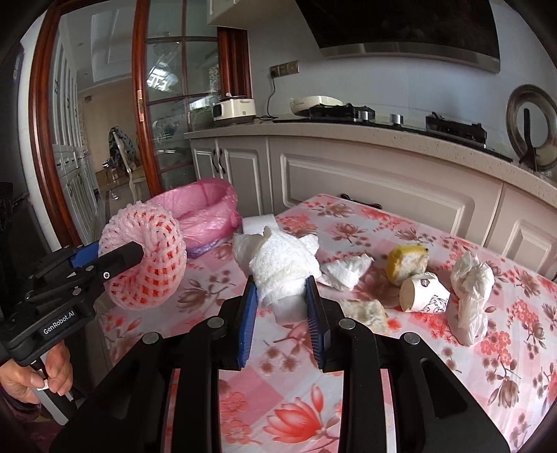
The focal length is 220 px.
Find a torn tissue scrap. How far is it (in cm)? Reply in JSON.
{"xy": [343, 270], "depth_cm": 27.1}
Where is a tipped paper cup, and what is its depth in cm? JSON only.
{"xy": [423, 291], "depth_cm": 21.2}
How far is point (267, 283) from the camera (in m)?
0.114
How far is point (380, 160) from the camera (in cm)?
47.5
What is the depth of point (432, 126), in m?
0.478
